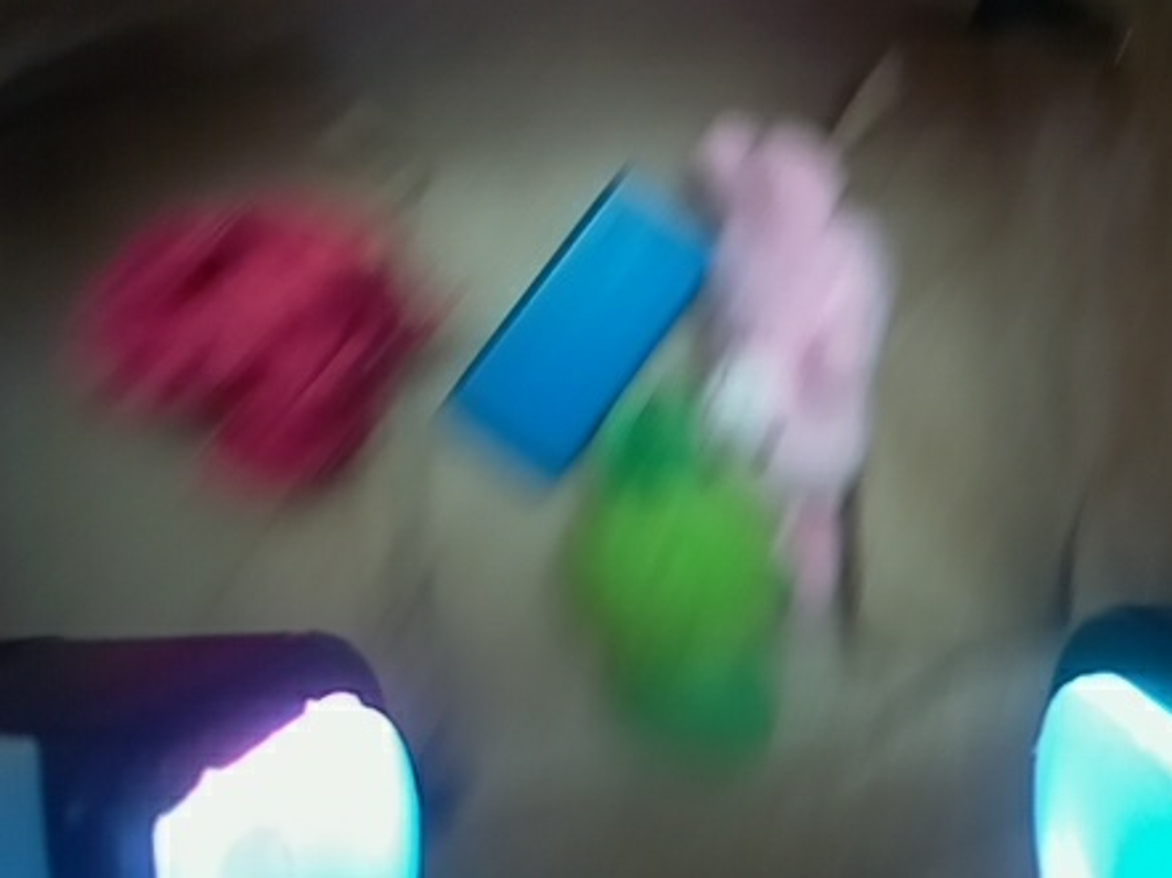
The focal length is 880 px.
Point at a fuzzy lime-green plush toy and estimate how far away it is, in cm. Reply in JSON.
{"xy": [666, 592], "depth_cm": 18.1}
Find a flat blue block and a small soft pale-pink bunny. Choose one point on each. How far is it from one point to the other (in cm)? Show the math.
Flat blue block: at (576, 324), depth ≈ 19.5 cm
Small soft pale-pink bunny: at (796, 306), depth ≈ 18.5 cm
Offset across the image ≈ 4.8 cm
Depth offset = 19.5 - 18.5 = 1.0 cm
Distance = √(offset across the image² + depth offset²) = √(4.8² + 1.0²) = 4.9 cm
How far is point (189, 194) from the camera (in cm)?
19.9
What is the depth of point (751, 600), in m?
0.18
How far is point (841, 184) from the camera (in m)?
0.22
